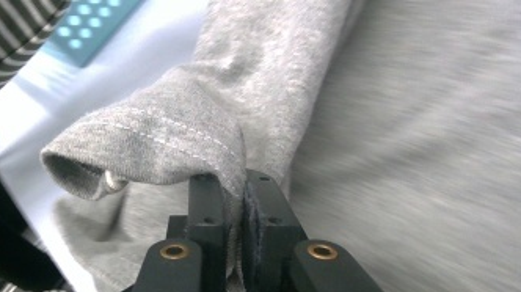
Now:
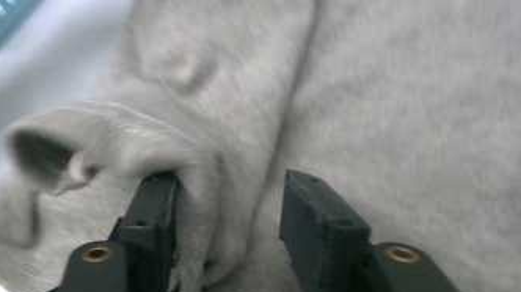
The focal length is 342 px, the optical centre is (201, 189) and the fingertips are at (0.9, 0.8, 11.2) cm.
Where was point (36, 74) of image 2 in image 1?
[122, 79]
